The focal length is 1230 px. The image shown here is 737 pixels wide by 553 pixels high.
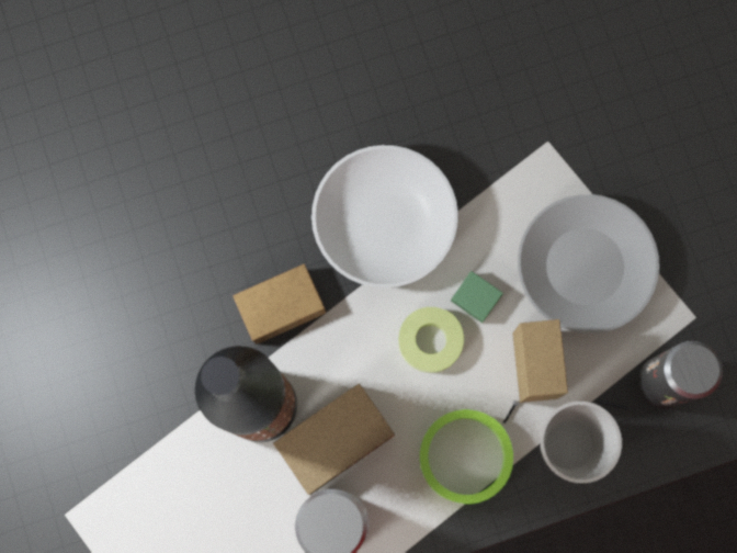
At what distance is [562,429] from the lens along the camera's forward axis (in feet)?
4.079

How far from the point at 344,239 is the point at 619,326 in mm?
294

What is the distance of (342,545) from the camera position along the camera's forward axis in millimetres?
1111

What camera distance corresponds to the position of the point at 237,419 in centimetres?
104.7

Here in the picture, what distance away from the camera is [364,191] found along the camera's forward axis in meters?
1.291

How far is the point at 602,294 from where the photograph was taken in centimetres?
126.7

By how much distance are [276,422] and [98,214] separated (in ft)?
1.069

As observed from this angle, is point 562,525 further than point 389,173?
Yes

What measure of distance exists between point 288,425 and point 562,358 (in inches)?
10.99

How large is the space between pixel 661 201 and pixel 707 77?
0.146 meters

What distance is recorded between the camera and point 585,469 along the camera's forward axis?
1.214 metres

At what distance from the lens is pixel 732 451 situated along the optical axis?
1241 mm

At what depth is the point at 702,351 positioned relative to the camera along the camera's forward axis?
3.692ft

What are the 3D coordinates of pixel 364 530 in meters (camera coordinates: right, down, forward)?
(-0.003, 0.230, 1.115)

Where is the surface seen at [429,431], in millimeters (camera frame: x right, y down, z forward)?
(61, 154, 1225)

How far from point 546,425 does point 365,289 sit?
0.792 ft

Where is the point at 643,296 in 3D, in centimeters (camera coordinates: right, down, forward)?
(28.0, 2.1, 125.1)

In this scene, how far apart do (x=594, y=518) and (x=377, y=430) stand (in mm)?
799

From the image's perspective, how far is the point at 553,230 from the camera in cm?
127.5
